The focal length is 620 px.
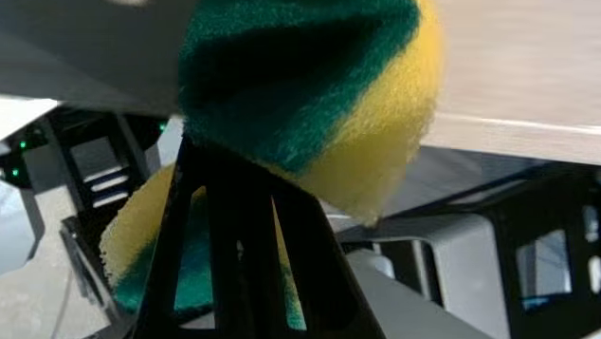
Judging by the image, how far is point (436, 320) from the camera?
1.219 ft

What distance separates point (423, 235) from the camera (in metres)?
0.49

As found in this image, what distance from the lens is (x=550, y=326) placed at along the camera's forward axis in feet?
1.90

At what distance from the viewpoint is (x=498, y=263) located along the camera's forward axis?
52.5cm

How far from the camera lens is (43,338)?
1364mm

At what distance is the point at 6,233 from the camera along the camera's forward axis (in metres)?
0.91
